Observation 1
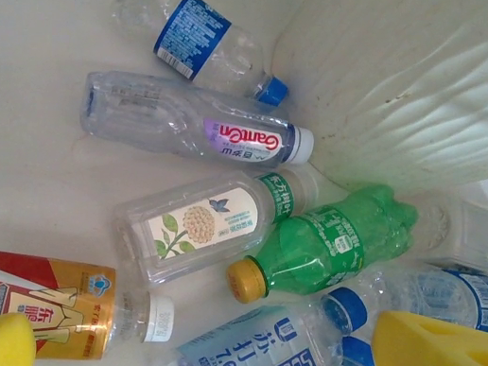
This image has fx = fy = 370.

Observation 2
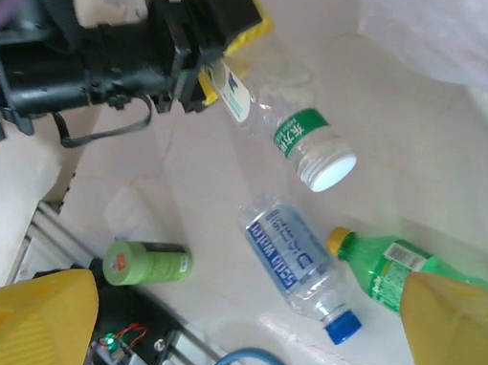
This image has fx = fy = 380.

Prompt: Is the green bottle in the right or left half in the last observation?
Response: Right.

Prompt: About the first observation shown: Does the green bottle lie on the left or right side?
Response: Right.

